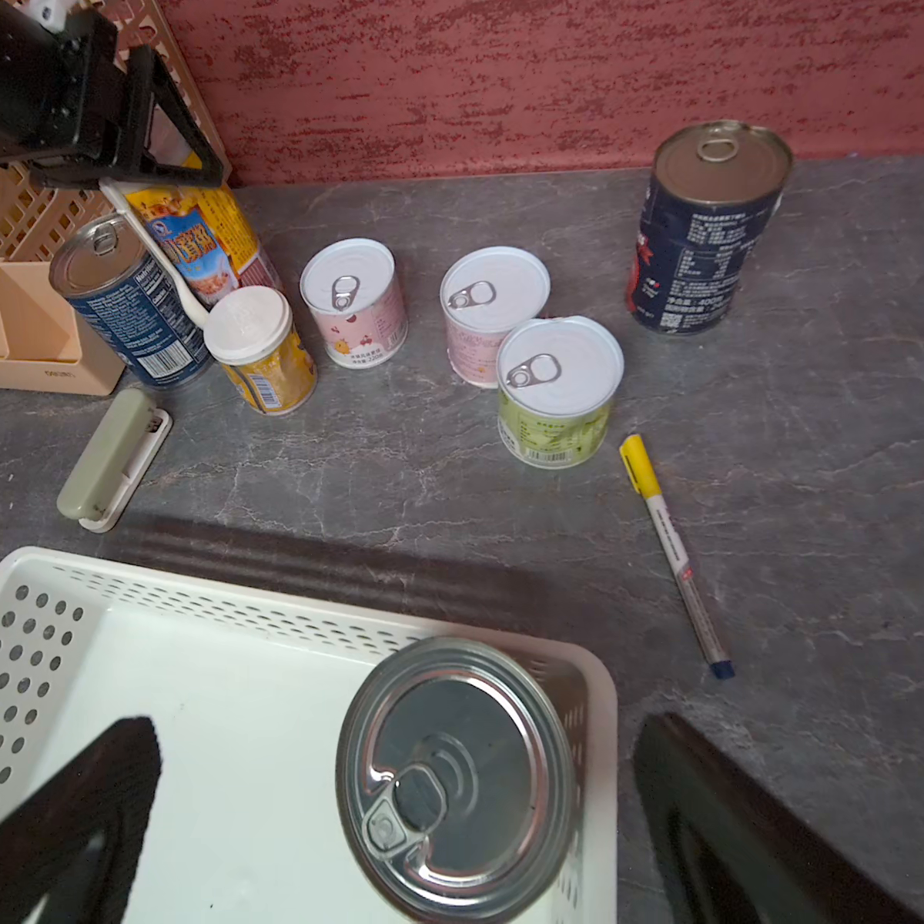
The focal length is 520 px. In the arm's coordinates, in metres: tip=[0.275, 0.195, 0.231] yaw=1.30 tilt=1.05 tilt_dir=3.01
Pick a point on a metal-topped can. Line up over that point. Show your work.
Metal-topped can: at (457, 784)
Spot straight below the gripper: (460, 779)
Error right in the picture: about -0.001 m
Error up in the picture: about -0.001 m
Picture right, in the arm's axes = (cos(yaw), sin(yaw)) = (cos(1.30), sin(1.30)) = (0.267, 0.964)
Picture up, in the arm's axes = (-sin(yaw), cos(yaw)) = (-0.964, 0.267)
Move = error right * picture right + error up * picture up = -0.001 * (0.267, 0.964) + (-0.001) * (-0.964, 0.267) = (0.001, -0.001) m
New position = tip + move = (0.275, 0.195) + (0.001, -0.001) = (0.276, 0.194) m
Distance to move = sqrt(0.001^2 + (-0.001)^2) = 0.001 m
Lined up already (within 0.02 m)? 0.001 < 0.02, so yes
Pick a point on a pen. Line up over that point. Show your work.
Pen: at (675, 552)
Spot straight below the gripper: (460, 779)
Error right in the picture: about 0.123 m
Error up in the picture: about 0.112 m
Picture right, in the arm's axes = (cos(yaw), sin(yaw)) = (cos(1.30), sin(1.30)) = (0.267, 0.964)
Picture up, in the arm's axes = (-sin(yaw), cos(yaw)) = (-0.964, 0.267)
Move = error right * picture right + error up * picture up = 0.123 * (0.267, 0.964) + 0.112 * (-0.964, 0.267) = (-0.075, 0.148) m
New position = tip + move = (0.275, 0.195) + (-0.075, 0.148) = (0.200, 0.343) m
Distance to move = sqrt((-0.075)^2 + 0.148^2) = 0.166 m
Lined up already (within 0.02 m)? 0.166 >= 0.02, so no
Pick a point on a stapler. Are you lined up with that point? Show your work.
Stapler: at (115, 460)
Spot straight below the gripper: (460, 779)
Error right in the picture: about -0.257 m
Error up in the picture: about 0.197 m
Picture right, in the arm's axes = (cos(yaw), sin(yaw)) = (cos(1.30), sin(1.30)) = (0.267, 0.964)
Picture up, in the arm's axes = (-sin(yaw), cos(yaw)) = (-0.964, 0.267)
Move = error right * picture right + error up * picture up = -0.257 * (0.267, 0.964) + 0.197 * (-0.964, 0.267) = (-0.259, -0.195) m
New position = tip + move = (0.275, 0.195) + (-0.259, -0.195) = (0.016, 0.000) m
Distance to move = sqrt((-0.259)^2 + (-0.195)^2) = 0.324 m
Lined up (within 0.02 m)? 0.324 >= 0.02, so no
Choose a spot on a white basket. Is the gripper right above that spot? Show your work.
White basket: at (1, 639)
Spot straight below the gripper: (460, 779)
Error right in the picture: about -0.265 m
Error up in the picture: about 0.065 m
Picture right, in the arm's axes = (cos(yaw), sin(yaw)) = (cos(1.30), sin(1.30)) = (0.267, 0.964)
Picture up, in the arm's axes = (-sin(yaw), cos(yaw)) = (-0.964, 0.267)
Move = error right * picture right + error up * picture up = -0.265 * (0.267, 0.964) + 0.065 * (-0.964, 0.267) = (-0.133, -0.238) m
New position = tip + move = (0.275, 0.195) + (-0.133, -0.238) = (0.142, -0.043) m
Distance to move = sqrt((-0.133)^2 + (-0.238)^2) = 0.273 m
Lined up (within 0.02 m)? 0.273 >= 0.02, so no
